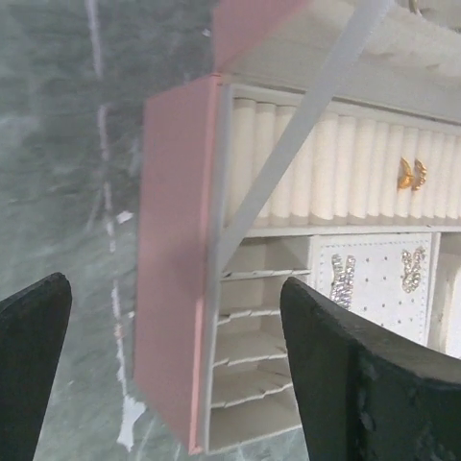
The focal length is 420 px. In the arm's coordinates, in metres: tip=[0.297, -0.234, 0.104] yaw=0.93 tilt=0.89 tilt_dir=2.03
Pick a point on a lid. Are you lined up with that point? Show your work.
Lid: at (427, 72)
Spot straight below the gripper: (94, 244)
Offset right in the picture: about 0.127 m
Offset up in the picture: about 0.089 m
Picture right, in the arm's axes = (cos(yaw), sin(yaw)) = (cos(0.93), sin(0.93)) = (0.598, 0.802)
Picture up, in the arm's axes = (-sin(yaw), cos(yaw)) = (-0.802, 0.598)
Move = offset right * picture right + offset up * picture up = 0.127 * (0.598, 0.802) + 0.089 * (-0.802, 0.598) = (0.005, 0.155) m
Goal = tip + move = (0.297, -0.234) + (0.005, 0.155) = (0.302, -0.079) m
Distance to move = sqrt(0.005^2 + 0.155^2) = 0.155 m
Lined up (within 0.02 m)? 0.155 >= 0.02, so no
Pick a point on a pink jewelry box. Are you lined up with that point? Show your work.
Pink jewelry box: at (224, 410)
Spot straight below the gripper: (94, 244)
Offset right in the picture: about 0.047 m
Offset up in the picture: about -0.080 m
Picture right, in the arm's axes = (cos(yaw), sin(yaw)) = (cos(0.93), sin(0.93)) = (0.598, 0.802)
Picture up, in the arm's axes = (-sin(yaw), cos(yaw)) = (-0.802, 0.598)
Move = offset right * picture right + offset up * picture up = 0.047 * (0.598, 0.802) + (-0.080) * (-0.802, 0.598) = (0.092, -0.010) m
Goal = tip + move = (0.297, -0.234) + (0.092, -0.010) = (0.389, -0.244) m
Distance to move = sqrt(0.092^2 + (-0.010)^2) = 0.093 m
Lined up (within 0.02 m)? 0.093 >= 0.02, so no
